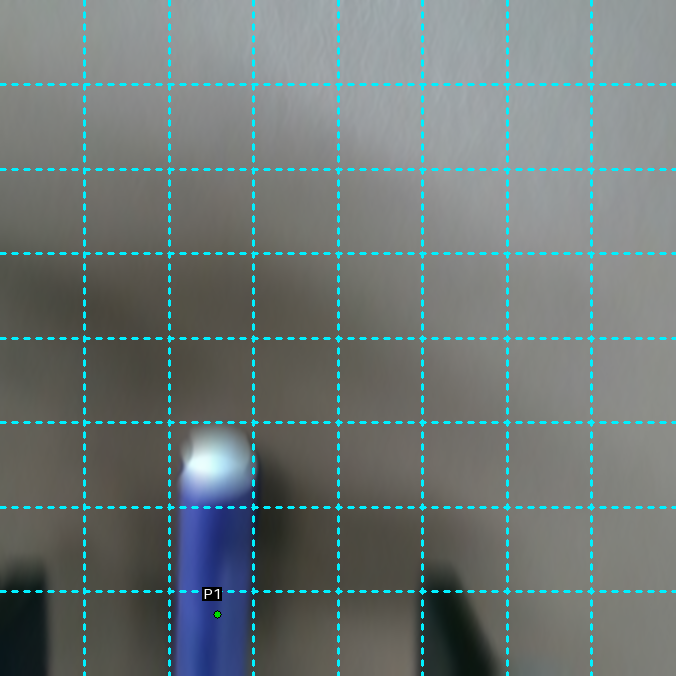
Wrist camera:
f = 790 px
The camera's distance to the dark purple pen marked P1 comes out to 0.157 metres.
